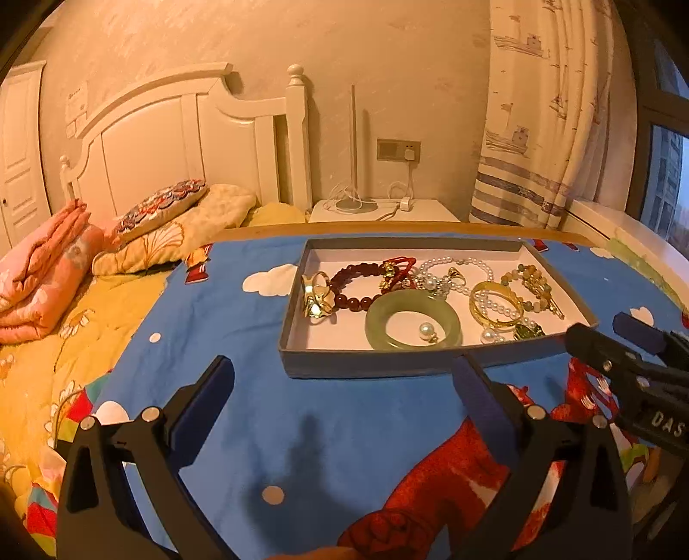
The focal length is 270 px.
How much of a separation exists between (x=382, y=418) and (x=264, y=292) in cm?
17.5

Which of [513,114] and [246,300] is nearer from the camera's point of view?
[246,300]

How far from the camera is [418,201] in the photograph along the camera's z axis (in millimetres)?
1010

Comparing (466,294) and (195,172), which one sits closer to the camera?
(466,294)

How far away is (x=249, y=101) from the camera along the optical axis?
2.555 ft

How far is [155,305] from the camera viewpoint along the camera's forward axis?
252 mm

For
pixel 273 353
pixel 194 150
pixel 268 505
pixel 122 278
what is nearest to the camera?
pixel 268 505

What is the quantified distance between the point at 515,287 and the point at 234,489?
0.328 m

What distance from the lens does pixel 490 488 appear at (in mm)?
104

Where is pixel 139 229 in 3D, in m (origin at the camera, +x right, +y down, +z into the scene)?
(-0.649, -0.171, 0.651)

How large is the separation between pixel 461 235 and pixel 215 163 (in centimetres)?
98.3

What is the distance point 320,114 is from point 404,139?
0.340 metres

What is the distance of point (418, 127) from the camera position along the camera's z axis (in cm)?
88.8

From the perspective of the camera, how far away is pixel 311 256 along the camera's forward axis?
302 mm

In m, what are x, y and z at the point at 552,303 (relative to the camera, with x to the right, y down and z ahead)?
(0.234, 0.022, 0.229)

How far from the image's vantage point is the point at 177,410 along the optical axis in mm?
66

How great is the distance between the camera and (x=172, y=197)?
70.0 centimetres
